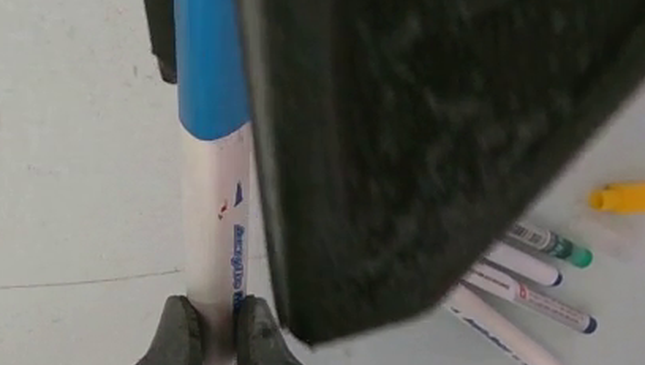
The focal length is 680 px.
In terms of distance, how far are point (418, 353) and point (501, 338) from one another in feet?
0.126

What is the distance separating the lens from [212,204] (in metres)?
0.117

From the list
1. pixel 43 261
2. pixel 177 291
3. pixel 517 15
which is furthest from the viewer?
pixel 177 291

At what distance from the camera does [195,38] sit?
0.333ft

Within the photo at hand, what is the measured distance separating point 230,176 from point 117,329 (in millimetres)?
155

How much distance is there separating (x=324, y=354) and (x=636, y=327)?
0.172 m

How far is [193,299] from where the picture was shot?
13.0 centimetres

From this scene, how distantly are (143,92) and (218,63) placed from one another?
0.140 meters

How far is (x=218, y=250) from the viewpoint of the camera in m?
0.123

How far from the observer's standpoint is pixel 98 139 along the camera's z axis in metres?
0.231

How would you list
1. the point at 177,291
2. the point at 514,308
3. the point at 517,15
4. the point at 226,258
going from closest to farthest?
1. the point at 517,15
2. the point at 226,258
3. the point at 177,291
4. the point at 514,308

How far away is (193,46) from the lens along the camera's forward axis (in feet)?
0.336

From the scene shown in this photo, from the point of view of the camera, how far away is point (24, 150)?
22.1 centimetres

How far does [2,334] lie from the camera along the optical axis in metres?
0.228

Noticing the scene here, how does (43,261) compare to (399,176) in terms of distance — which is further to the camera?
(43,261)

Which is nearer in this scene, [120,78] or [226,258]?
[226,258]

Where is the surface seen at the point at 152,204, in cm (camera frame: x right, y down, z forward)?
(-6.2, 0.8, 24.3)

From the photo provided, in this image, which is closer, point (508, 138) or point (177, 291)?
point (508, 138)

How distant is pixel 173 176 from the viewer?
24.5 cm

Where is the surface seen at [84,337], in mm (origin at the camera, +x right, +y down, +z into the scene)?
(-89, 58, 241)

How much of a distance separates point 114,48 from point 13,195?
2.41 inches

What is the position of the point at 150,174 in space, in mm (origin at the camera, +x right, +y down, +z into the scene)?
(-62, -3, 241)
